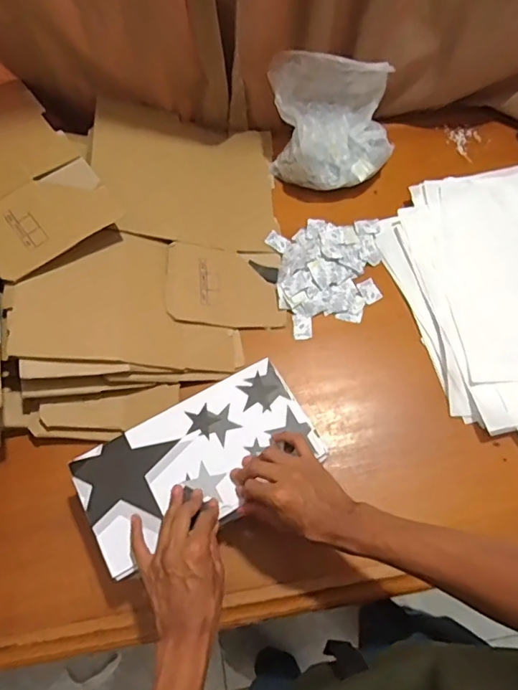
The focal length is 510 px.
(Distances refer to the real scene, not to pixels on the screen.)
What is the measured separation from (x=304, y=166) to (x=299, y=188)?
5.7 centimetres

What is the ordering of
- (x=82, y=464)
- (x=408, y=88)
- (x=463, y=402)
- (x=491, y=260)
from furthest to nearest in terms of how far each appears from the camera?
(x=408, y=88)
(x=491, y=260)
(x=463, y=402)
(x=82, y=464)

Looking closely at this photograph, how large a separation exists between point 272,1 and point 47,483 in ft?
2.487

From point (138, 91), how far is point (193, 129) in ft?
0.357

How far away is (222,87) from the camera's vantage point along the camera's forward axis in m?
0.807

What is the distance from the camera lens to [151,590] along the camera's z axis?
521 millimetres

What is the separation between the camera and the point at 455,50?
0.819 m

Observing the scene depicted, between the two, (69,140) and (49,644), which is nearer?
(49,644)

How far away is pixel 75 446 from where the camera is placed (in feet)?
2.368

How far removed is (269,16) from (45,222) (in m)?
0.451

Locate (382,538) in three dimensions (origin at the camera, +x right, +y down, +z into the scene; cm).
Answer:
(12.3, 19.3, 50.6)

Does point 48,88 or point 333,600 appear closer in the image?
point 333,600

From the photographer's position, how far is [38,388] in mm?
684

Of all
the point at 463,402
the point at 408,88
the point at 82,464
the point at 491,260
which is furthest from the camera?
the point at 408,88

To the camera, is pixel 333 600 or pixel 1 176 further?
pixel 1 176

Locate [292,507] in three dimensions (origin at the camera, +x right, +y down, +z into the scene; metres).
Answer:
(0.035, 0.170, 0.531)

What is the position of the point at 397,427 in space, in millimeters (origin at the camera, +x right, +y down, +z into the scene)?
(200, 119, 730)

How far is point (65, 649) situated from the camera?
0.633 metres

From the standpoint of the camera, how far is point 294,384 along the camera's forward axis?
0.768m

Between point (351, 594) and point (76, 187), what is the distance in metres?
0.676

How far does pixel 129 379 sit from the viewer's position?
0.706 meters

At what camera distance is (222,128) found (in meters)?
0.921

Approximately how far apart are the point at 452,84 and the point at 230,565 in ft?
2.790
